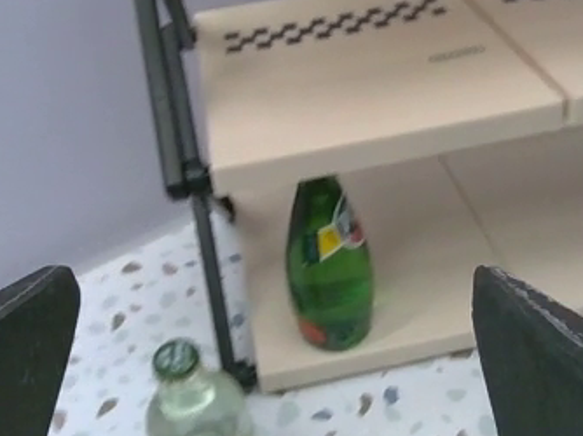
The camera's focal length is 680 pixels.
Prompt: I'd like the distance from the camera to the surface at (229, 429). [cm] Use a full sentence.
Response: Along the camera's viewing axis, the surface at (229, 429) is 41.6 cm out.

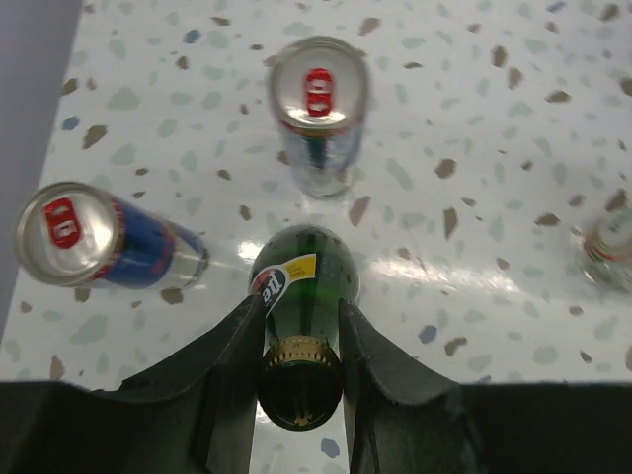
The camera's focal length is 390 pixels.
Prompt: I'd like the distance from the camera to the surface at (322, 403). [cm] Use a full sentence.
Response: Along the camera's viewing axis, the surface at (322, 403) is 11.5 cm out.

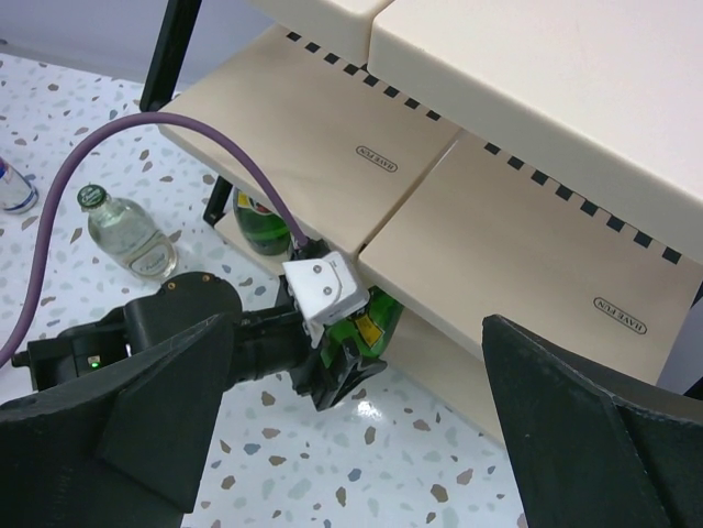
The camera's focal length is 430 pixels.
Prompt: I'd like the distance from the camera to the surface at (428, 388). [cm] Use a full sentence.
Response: Along the camera's viewing axis, the surface at (428, 388) is 50.2 cm out.

